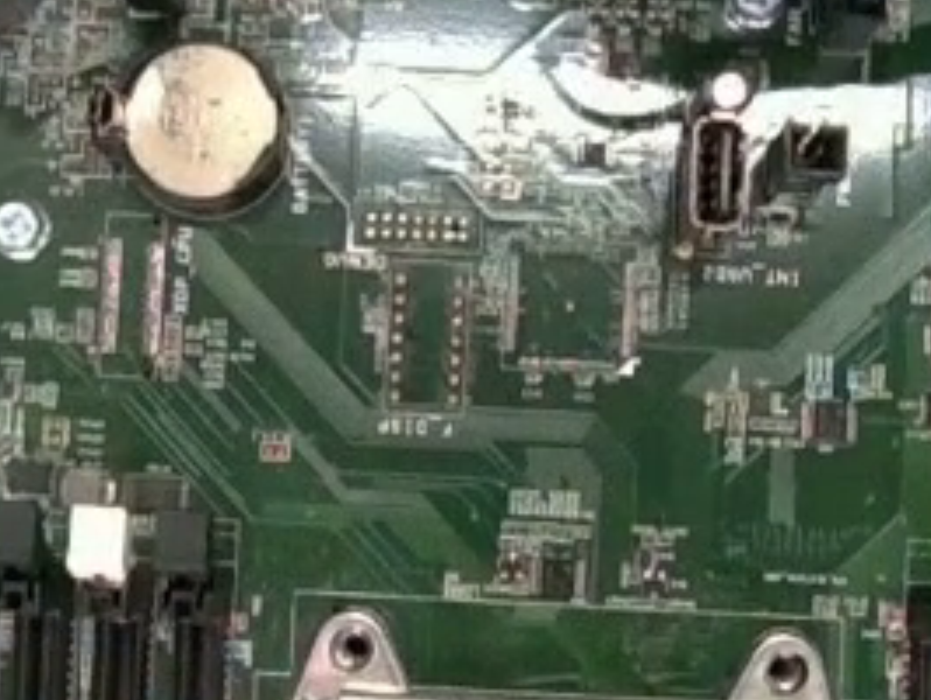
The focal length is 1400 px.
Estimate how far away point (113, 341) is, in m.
0.181
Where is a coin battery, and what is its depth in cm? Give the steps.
Location: (201, 124)
Opposite edges: (141, 57), (261, 198)
Span in the image = √((261 − 141)² + (198 − 57)²) = 185 px
Real span ≈ 2.3 cm
Depth = focal length × real span ÷ span in the image = 1400 × 2.3 ÷ 185 = 17.4 cm
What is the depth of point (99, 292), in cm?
18.1
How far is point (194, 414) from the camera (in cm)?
18.1
